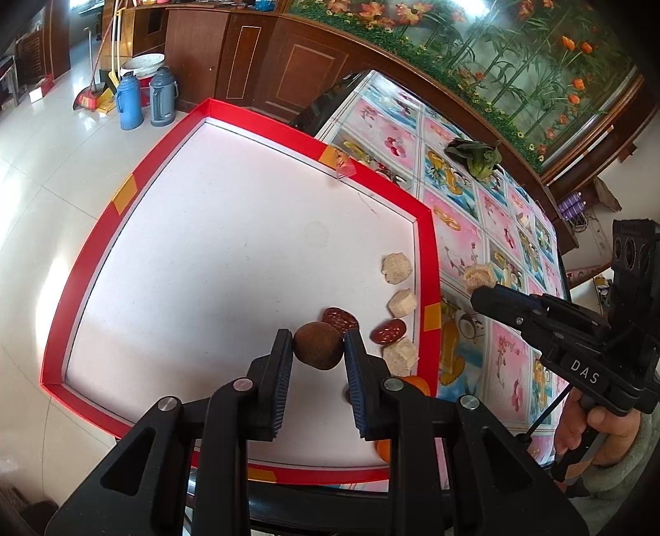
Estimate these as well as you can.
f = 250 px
does the camera sit more than 250cm from the point at (246, 103)
A: No
B: Yes
Answer: A
I want to know how far the point at (246, 103) is from the point at (284, 92).
A: 24.9cm
B: 44.0cm
C: 14.1cm
Answer: A
What is the depth value of the point at (218, 278)?
A: 9.1cm
B: 15.8cm
C: 3.0cm
D: 5.3cm
Answer: B
Tell me the distance between the point at (423, 418) and the point at (218, 278).
A: 14.3cm
B: 26.5cm
Answer: A
From this vantage point, how far off is the point at (307, 69)?
A: 102.4cm
B: 68.1cm
Answer: A
Is the point at (159, 287) further away from the camera than the point at (284, 92)?
A: No
B: Yes
Answer: A
distance from the point at (159, 287) to the point at (307, 69)?
A: 48.3cm
B: 81.9cm
C: 138.9cm
Answer: C
What's the camera's distance to the point at (226, 143)?
A: 20.2cm
B: 10.4cm
Answer: A
